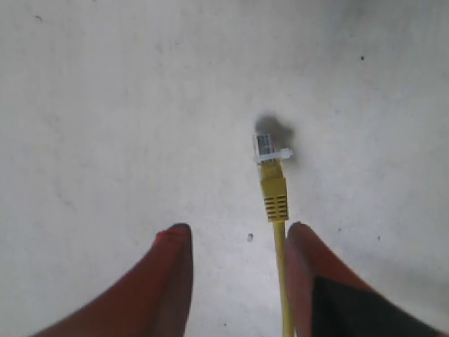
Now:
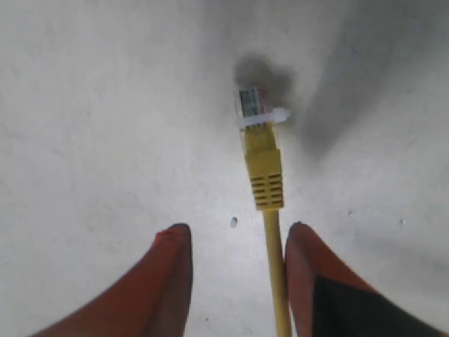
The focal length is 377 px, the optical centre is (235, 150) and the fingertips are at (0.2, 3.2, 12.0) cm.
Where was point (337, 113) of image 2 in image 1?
[329, 153]
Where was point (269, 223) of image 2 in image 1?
[277, 232]
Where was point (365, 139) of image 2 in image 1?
[350, 173]
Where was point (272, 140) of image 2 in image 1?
[280, 171]
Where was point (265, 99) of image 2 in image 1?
[275, 142]
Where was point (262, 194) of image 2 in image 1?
[272, 210]
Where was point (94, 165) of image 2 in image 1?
[144, 189]
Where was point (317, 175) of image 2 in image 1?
[314, 200]
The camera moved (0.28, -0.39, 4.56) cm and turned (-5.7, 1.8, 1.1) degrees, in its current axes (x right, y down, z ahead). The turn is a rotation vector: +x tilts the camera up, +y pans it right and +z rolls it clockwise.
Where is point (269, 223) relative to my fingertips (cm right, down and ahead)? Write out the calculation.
Match in image 1: (277, 232)
Lens distortion: small
Corrected for the turn = (277, 232) rotated by (5.7, -1.8, -1.1) degrees = (266, 193)
Parallax in y = 193 - 223 = -30 px
Pixels from centre = 193 - 150 = 43 px
Depth = (focal length * move down - pixels from centre * move ahead) / parallax = (377 * (-0.39) - 43 * 4.56) / (-30) = (-147.03 - 196.08) / (-30) = -343.11 / (-30) = 11.4 cm
Right of the camera = (x - centre x) * depth / focal length = (269 - 235) * 11.4 / 377 = 1.0 cm
Down from the camera = (y - centre y) * depth / focal length = (223 - 150) * 11.4 / 377 = 2.2 cm
From the fingertips = (right, down, depth) - fingertips = (1.0, 2.2, 11.4) - (0.2, 3.2, 12.0) = (0.8, -1.0, -0.6) cm
Between the fingers? maybe
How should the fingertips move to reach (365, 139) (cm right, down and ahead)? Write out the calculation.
Match in image 1: (350, 173)
Lens distortion: small
Corrected for the turn = (350, 173) rotated by (5.7, -1.8, -1.1) degrees = (337, 133)
Parallax in x = 337 - 365 = -28 px
Pixels from centre = 337 - 235 = 102 px
Depth = (focal length * move right - pixels from centre * move ahead) / parallax = (377 * 0.28 - 102 * 4.56) / (-28) = (105.56 - 465.12) / (-28) = -359.56 / (-28) = 12.8 cm
Right of the camera = (x - centre x) * depth / focal length = (365 - 235) * 12.8 / 377 = 4.4 cm
Down from the camera = (y - centre y) * depth / focal length = (139 - 150) * 12.8 / 377 = -0.4 cm
From the fingertips = (right, down, depth) - fingertips = (4.4, -0.4, 12.8) - (0.2, 3.2, 12.0) = (4.2, -3.6, 0.8) cm
Between the fingers? no
